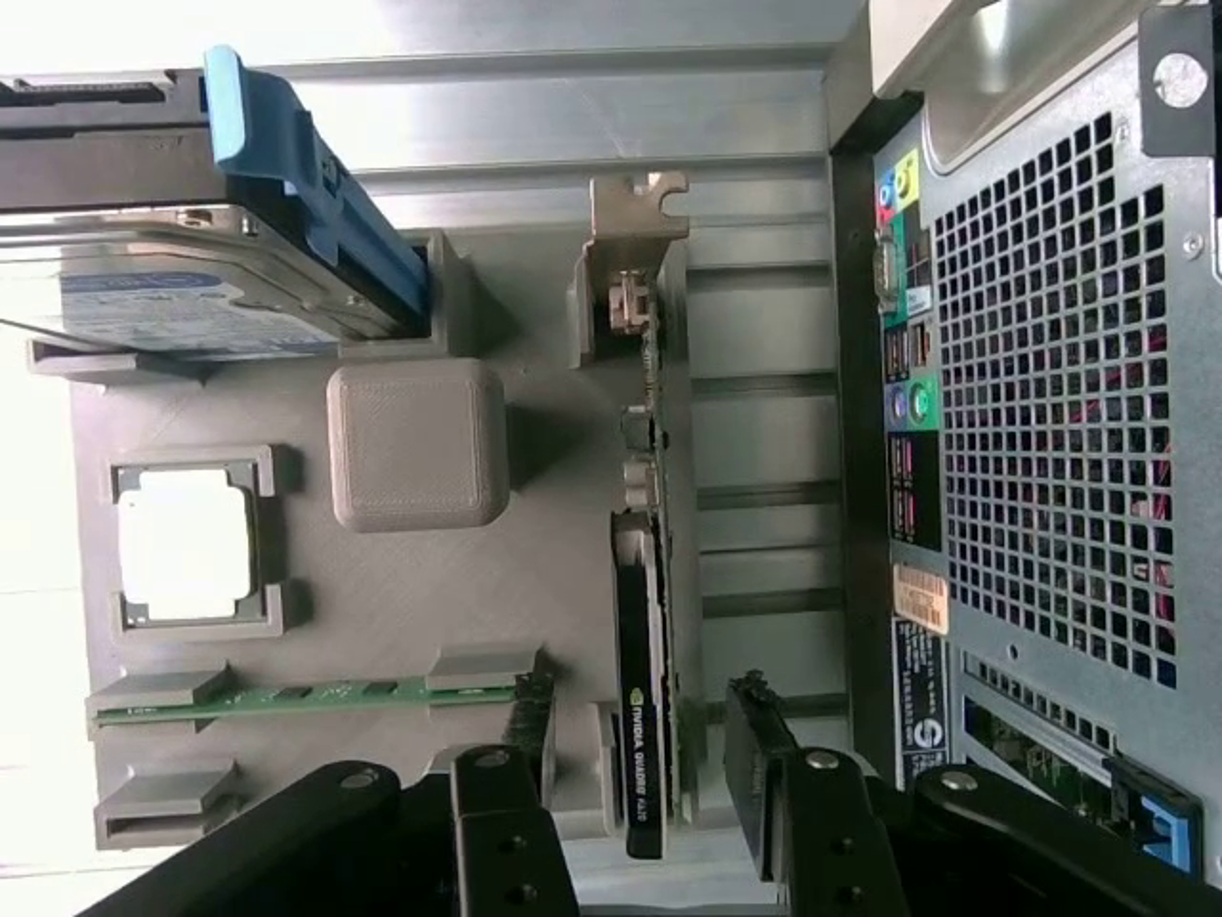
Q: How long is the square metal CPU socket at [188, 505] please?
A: 65mm
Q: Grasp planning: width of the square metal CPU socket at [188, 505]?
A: 45mm
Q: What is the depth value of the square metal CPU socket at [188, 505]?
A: 247mm
